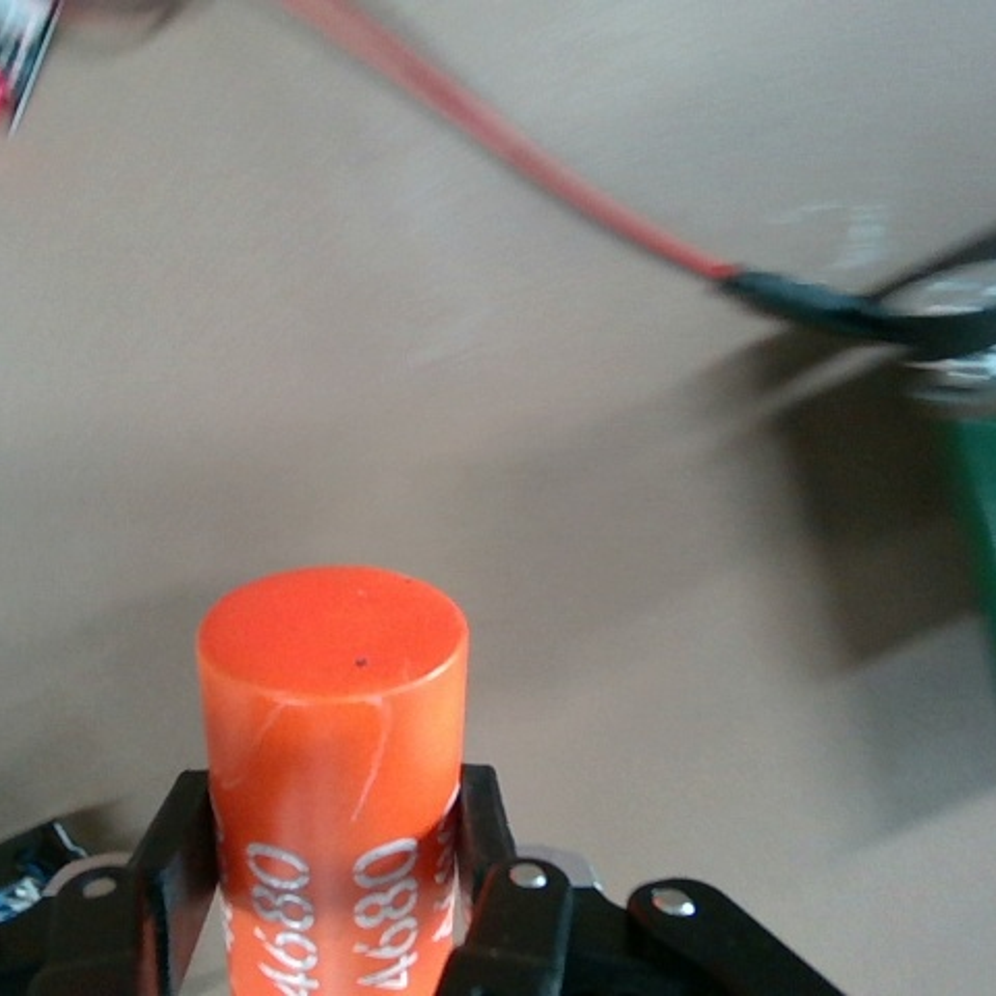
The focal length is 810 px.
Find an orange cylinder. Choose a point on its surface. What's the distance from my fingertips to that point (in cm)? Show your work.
Where the fingertips would meet: pixel (338, 811), depth ~ 16.4 cm
Orange cylinder: pixel (328, 665), depth ~ 12.6 cm
Ahead = object depth - fingertip depth = 12.6 - 16.4 = -3.8 cm
Right of the fingertips ~ 0.1 cm
Down from the fingertips ~ -3.8 cm
Straight-line distance = sqrt(ahead**2 + right**2 + down**2) = sqrt((-3.8)**2 + 0.1**2 + (-3.8)**2) = 5.4 cm
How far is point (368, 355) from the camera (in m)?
0.220
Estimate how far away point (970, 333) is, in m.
0.169
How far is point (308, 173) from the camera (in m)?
0.206
